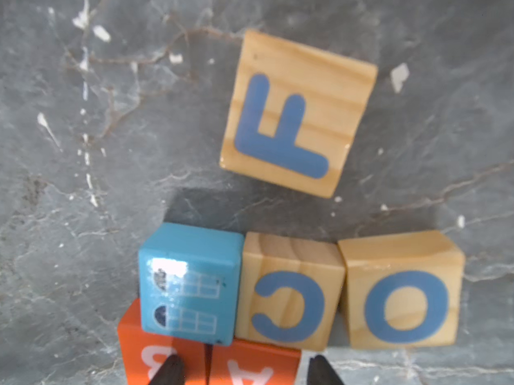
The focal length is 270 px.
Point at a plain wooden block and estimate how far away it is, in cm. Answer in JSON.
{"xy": [405, 269], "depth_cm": 7.5}
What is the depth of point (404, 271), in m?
0.075
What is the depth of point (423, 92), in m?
0.072
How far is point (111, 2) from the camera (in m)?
0.072
